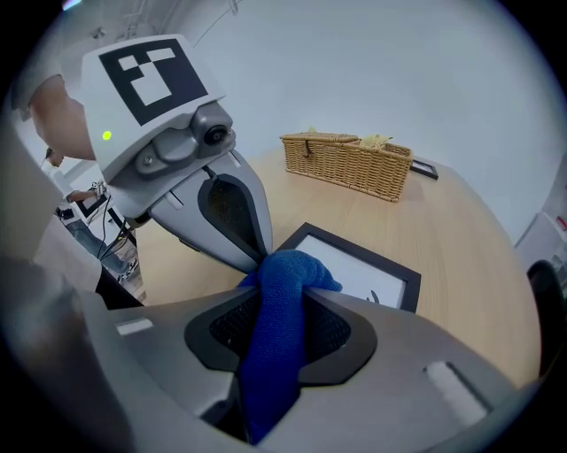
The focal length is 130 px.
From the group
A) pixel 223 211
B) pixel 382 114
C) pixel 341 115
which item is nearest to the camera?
pixel 223 211

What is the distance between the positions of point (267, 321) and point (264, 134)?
1231 millimetres

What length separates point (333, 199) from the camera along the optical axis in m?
0.241

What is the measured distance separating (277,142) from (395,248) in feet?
3.574

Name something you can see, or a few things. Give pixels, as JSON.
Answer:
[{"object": "blue cloth", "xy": [273, 355]}]

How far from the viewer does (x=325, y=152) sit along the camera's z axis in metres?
0.265

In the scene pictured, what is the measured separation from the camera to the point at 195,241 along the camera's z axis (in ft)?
0.264

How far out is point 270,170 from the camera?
40.9cm

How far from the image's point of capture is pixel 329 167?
0.917ft

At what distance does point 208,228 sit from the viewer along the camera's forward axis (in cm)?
8.7

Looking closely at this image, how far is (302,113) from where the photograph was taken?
0.737m

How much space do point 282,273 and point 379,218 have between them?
0.184m

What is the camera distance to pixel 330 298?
0.073 meters

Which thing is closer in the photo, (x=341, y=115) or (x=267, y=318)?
(x=267, y=318)

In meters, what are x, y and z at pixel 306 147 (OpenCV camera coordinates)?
(0.055, -0.174, 0.284)

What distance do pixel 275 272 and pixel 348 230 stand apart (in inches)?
5.08

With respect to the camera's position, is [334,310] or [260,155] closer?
[334,310]

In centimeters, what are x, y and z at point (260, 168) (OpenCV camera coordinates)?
(-7.5, -18.5, 43.8)
